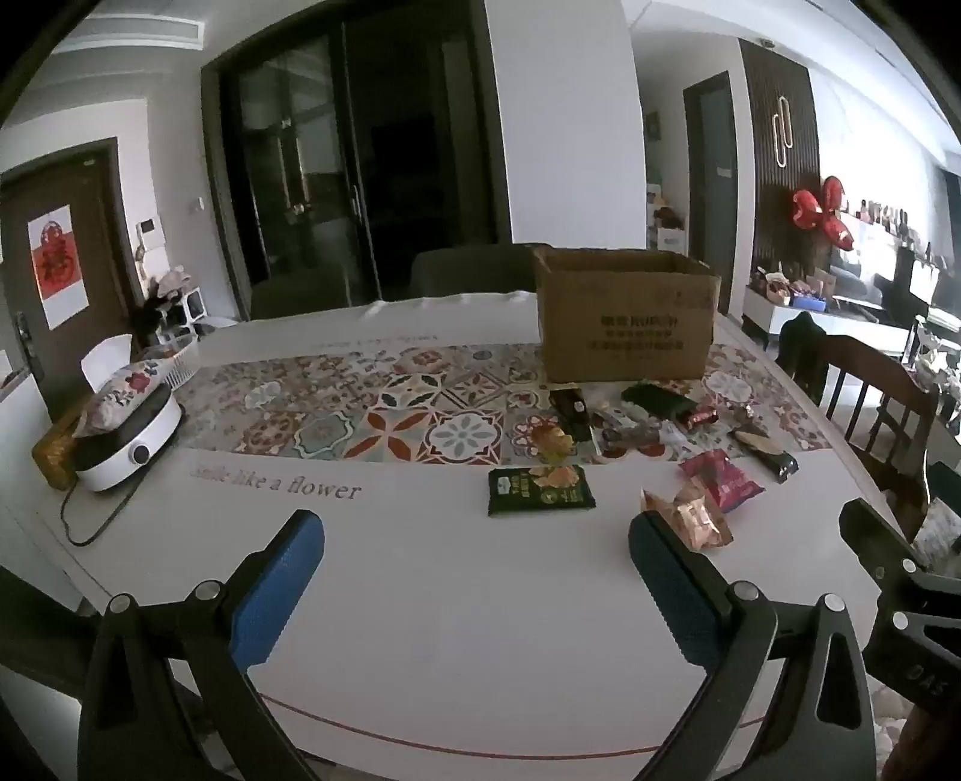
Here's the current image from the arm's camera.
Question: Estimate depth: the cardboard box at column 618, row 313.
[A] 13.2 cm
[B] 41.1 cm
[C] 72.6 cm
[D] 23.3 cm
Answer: [B]

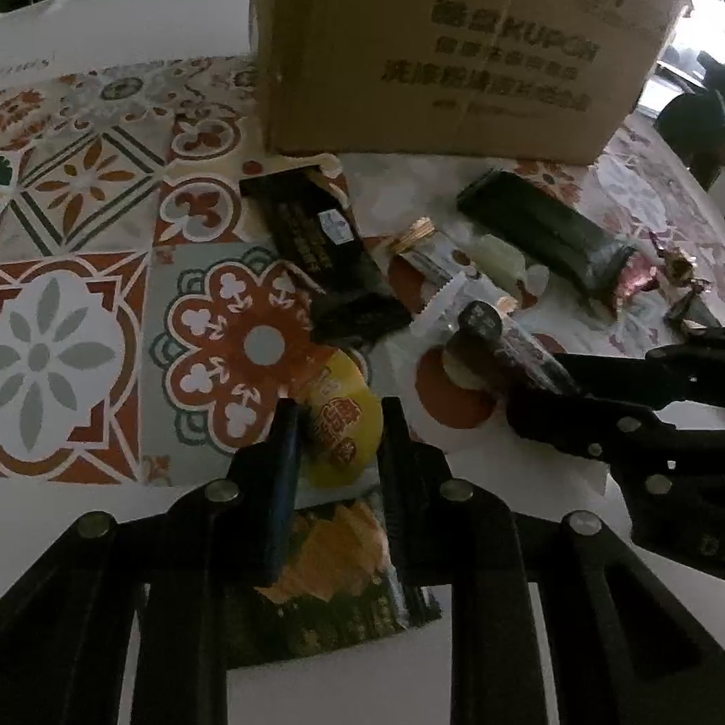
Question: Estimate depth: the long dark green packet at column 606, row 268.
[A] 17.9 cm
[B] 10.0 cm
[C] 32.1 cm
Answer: [A]

